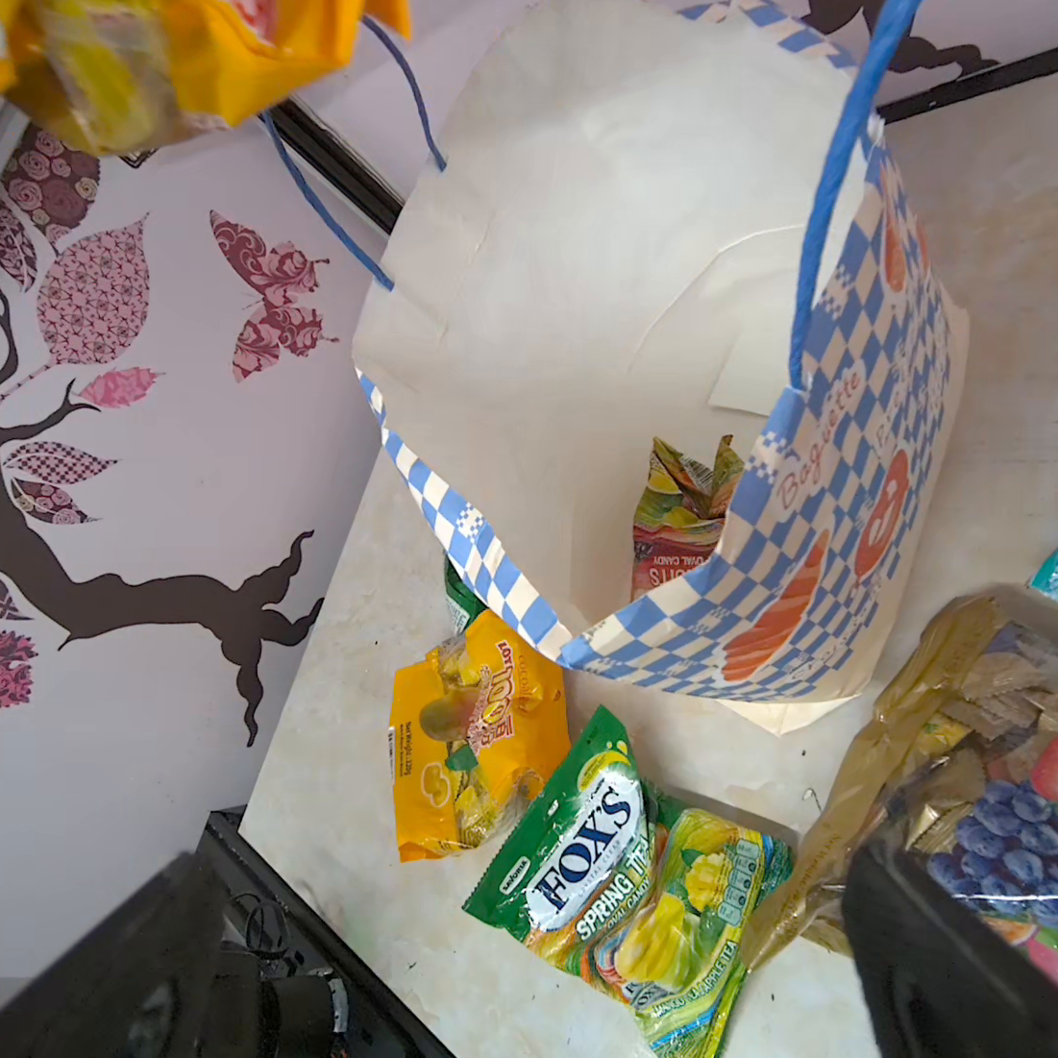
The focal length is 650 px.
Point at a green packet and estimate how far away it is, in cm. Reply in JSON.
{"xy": [625, 882], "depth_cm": 38.7}
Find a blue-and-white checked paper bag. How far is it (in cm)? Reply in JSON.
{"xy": [579, 326], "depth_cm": 46.7}
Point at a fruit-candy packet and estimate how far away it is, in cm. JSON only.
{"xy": [477, 705], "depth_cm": 47.3}
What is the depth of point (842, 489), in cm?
22.1
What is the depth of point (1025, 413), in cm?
37.3
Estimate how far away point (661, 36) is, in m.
0.323
